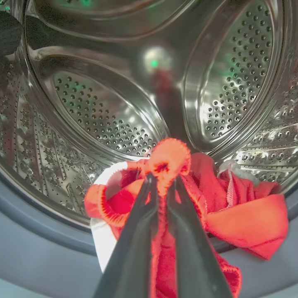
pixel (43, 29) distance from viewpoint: 38.0 centimeters
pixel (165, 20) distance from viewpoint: 35.4 centimeters
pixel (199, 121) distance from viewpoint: 43.9 centimeters
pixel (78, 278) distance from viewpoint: 17.5 centimeters
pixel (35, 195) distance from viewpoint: 21.5 centimeters
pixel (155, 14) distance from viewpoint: 35.1 centimeters
